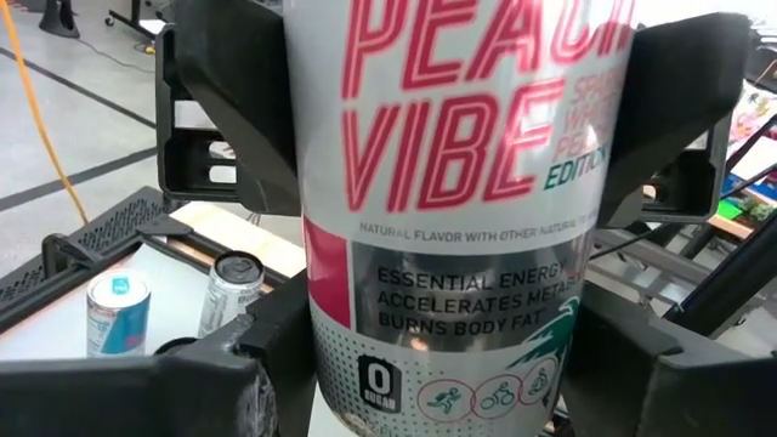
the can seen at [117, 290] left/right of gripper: Left
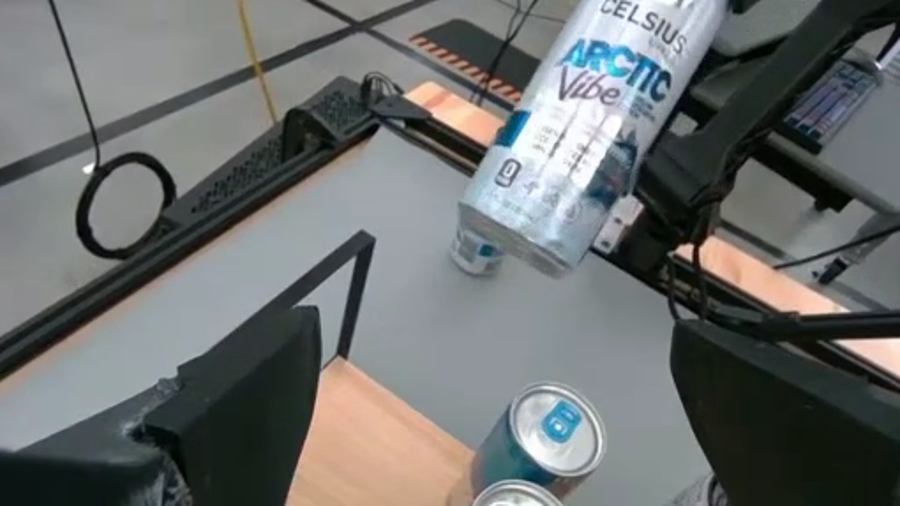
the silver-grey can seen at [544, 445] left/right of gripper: Right
